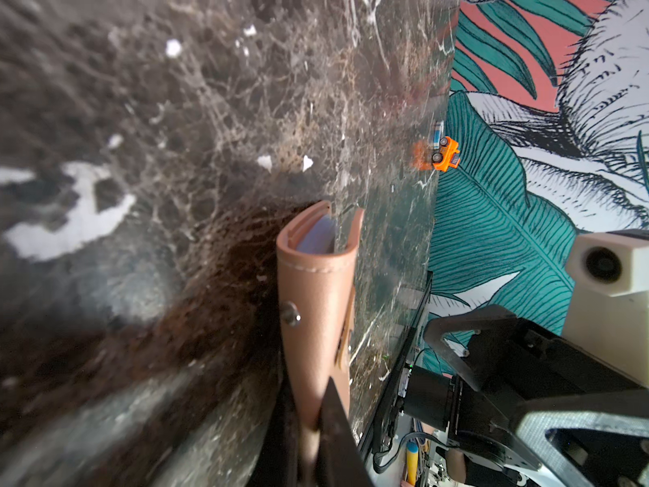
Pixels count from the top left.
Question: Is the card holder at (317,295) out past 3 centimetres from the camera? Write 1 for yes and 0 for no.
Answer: 1

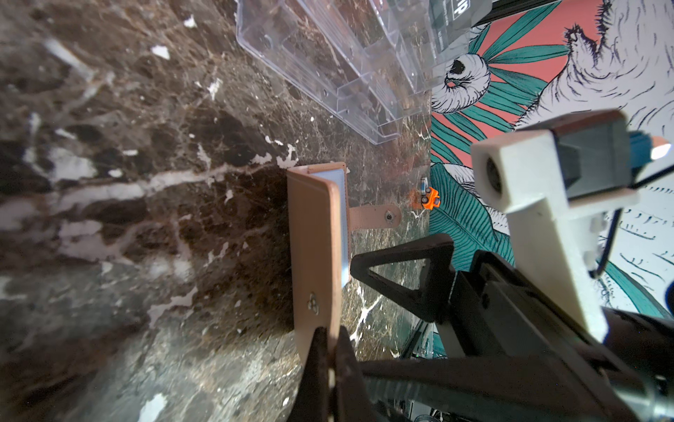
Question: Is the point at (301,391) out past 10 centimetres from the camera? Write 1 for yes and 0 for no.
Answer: 0

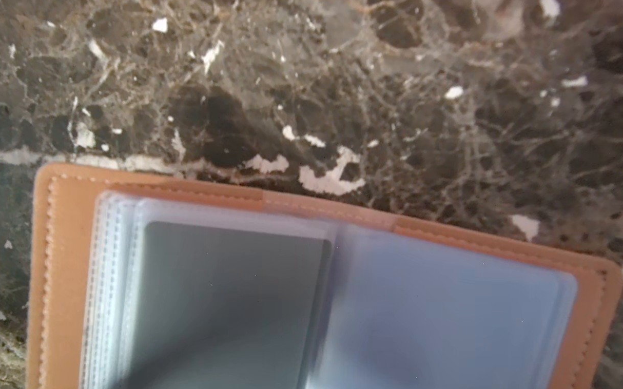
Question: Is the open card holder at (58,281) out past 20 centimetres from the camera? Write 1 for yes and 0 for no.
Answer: 0

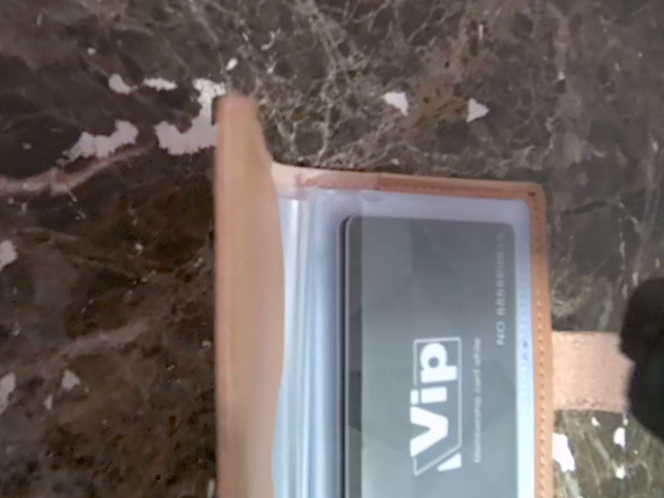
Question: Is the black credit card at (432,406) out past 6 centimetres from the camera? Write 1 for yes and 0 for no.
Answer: 1

